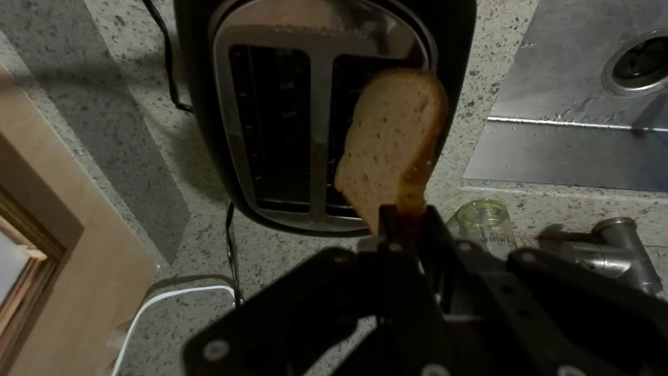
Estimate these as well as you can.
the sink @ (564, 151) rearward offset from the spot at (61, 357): 20 centimetres
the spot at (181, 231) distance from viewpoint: 67 centimetres
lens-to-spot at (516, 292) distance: 10 centimetres
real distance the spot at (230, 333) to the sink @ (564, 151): 68 centimetres
